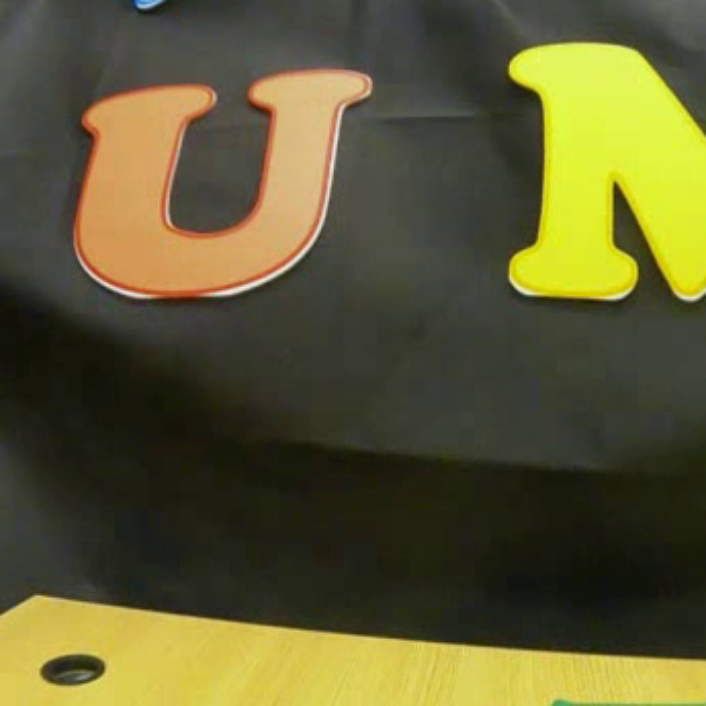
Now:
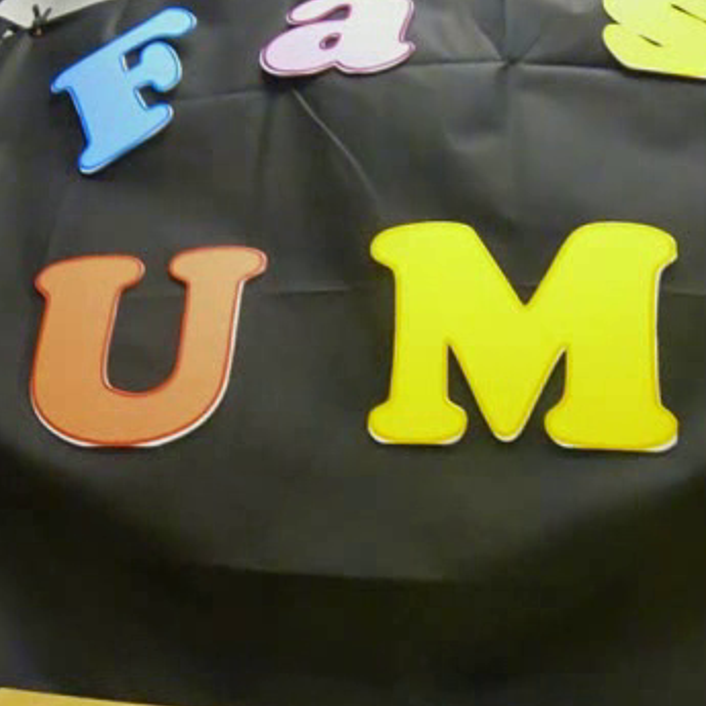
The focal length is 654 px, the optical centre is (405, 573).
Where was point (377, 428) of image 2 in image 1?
[521, 277]
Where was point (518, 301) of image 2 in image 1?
[703, 137]
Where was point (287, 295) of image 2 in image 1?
[400, 122]
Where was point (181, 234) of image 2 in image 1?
[262, 61]
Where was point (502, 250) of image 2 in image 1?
[678, 80]
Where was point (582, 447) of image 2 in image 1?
out of view
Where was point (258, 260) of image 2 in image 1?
[362, 84]
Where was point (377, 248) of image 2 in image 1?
[517, 69]
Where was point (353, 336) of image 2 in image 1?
[486, 169]
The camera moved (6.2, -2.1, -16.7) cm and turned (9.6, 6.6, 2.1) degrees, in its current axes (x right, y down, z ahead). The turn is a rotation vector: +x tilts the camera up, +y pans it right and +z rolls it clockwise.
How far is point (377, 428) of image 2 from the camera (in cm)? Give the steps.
Match in image 1: (521, 277)
Lens distortion: too large to triangulate
Depth ≈ 67.3 cm
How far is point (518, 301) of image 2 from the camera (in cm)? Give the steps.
Match in image 1: (703, 137)
Lens distortion: too large to triangulate
Depth ≈ 64.0 cm
